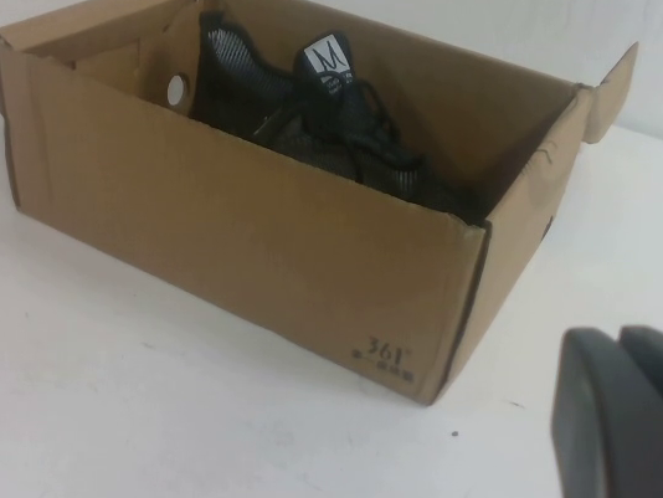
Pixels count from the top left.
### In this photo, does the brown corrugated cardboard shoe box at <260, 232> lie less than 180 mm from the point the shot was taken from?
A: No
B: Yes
A

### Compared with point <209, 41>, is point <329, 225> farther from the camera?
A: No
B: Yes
A

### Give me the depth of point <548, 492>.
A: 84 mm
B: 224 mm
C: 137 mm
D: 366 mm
D

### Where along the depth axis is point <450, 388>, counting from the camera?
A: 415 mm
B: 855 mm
A

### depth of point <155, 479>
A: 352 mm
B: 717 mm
A

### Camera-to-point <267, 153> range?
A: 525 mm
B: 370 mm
B

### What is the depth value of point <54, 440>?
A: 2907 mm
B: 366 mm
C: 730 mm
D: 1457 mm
B

